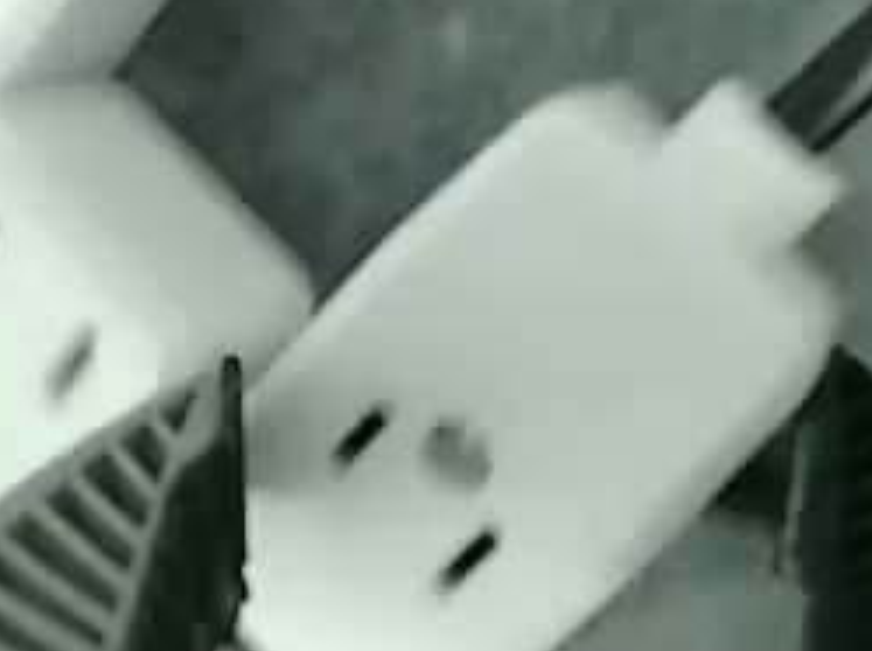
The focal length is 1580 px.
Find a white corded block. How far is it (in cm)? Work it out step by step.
Pixel: (586, 330)
Endpoints: (257, 650), (787, 141)
Apparent size = √((787 - 257)² + (650 - 141)²) = 735 px
True size ≈ 5.7 cm
Distance from the camera = focal length · true size / apparent size = 1580 · 5.7 / 735 = 12.3 cm
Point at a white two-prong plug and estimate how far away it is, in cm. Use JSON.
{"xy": [64, 267], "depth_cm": 12.7}
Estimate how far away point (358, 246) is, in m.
0.141
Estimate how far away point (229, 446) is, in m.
0.115
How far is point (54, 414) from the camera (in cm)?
12.8
